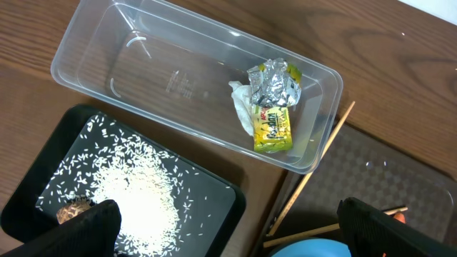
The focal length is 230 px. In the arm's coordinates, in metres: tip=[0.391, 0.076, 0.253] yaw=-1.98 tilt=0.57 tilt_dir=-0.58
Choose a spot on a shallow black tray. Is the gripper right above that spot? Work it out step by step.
Shallow black tray: at (26, 222)
Where the gripper would land: (210, 170)
Offset right in the picture ≈ -0.249 m
Offset up in the picture ≈ -0.071 m
Picture right, in the arm's axes = (cos(yaw), sin(yaw)) = (cos(-1.98), sin(-1.98)) = (-0.398, -0.917)
Picture up, in the arm's axes = (-sin(yaw), cos(yaw)) = (0.917, -0.398)
Move = offset right × picture right + offset up × picture up = -0.249 × (-0.398, -0.917) + (-0.071) × (0.917, -0.398) = (0.034, 0.257) m
Goal = tip + move = (0.391, 0.076) + (0.034, 0.257) = (0.425, 0.333) m
Distance to move = √(0.034² + 0.257²) = 0.259 m
Lined up (within 0.02 m)? 0.259 ≥ 0.02, so no
